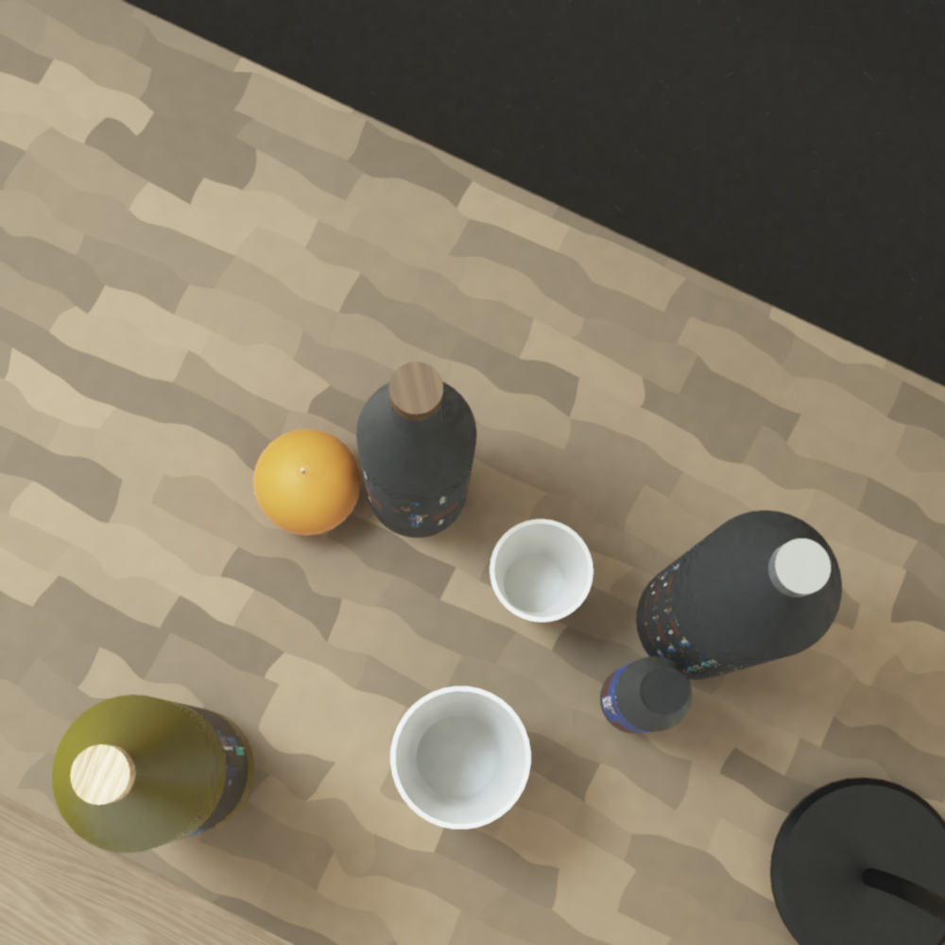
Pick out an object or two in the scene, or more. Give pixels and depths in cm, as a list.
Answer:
- bottle [149,772]: 77.0 cm

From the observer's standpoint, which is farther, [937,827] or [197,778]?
[937,827]

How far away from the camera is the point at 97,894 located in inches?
63.55

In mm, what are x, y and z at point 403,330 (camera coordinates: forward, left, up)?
(1113, 53, 110)

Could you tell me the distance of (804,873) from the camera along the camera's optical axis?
3.366 ft

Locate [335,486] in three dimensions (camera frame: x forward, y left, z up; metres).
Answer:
(1.020, 0.098, -0.010)

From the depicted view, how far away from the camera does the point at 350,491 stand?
3.384ft

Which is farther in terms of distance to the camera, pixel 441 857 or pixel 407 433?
pixel 441 857

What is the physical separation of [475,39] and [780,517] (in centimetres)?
72.0

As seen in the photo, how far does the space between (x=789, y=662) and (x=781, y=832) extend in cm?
12.3

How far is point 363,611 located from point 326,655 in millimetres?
42

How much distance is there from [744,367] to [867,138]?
264 millimetres

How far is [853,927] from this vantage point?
3.346ft

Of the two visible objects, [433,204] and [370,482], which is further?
[433,204]

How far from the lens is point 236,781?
946 mm

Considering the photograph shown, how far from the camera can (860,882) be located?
102.6 cm

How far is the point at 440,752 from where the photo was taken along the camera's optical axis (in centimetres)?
104.7

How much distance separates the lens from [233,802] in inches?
38.20
